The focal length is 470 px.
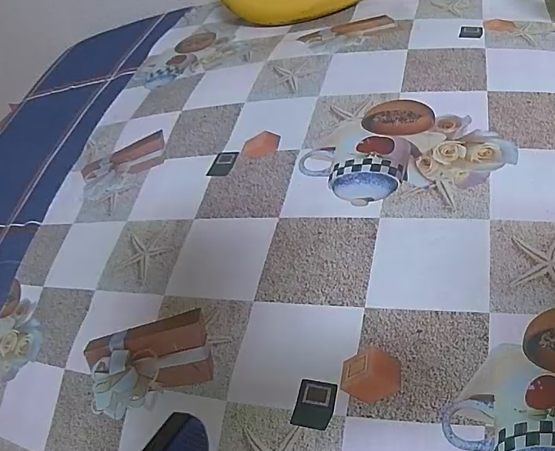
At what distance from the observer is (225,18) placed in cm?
53.9

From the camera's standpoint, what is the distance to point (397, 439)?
19.5 centimetres

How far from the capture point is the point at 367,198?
29.1cm

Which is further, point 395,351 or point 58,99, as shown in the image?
point 58,99

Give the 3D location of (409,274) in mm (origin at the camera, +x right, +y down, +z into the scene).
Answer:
(71, 26, 249)

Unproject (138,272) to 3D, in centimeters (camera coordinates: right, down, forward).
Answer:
(-9.8, 3.0, 32.0)

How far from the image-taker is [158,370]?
264 millimetres

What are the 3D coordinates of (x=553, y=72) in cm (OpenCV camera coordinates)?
(20.5, -12.7, 31.0)

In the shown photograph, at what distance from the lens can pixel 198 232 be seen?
0.322 m

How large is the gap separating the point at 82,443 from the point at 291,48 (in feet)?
1.219

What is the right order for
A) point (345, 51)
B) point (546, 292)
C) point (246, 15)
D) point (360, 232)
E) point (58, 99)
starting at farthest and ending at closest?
point (58, 99)
point (246, 15)
point (345, 51)
point (360, 232)
point (546, 292)

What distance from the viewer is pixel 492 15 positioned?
0.386 metres

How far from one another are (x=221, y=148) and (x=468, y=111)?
188 millimetres

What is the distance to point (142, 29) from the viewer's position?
2.021 ft

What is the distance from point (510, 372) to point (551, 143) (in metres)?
0.164

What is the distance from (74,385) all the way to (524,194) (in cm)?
30.9

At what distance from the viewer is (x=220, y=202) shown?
333 millimetres

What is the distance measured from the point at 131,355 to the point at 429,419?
18.2 cm

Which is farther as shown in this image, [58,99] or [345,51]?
[58,99]

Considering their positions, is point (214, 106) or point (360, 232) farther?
point (214, 106)

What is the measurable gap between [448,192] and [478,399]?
0.131 meters

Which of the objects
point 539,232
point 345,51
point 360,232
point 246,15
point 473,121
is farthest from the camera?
point 246,15

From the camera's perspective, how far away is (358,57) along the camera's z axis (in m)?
0.391
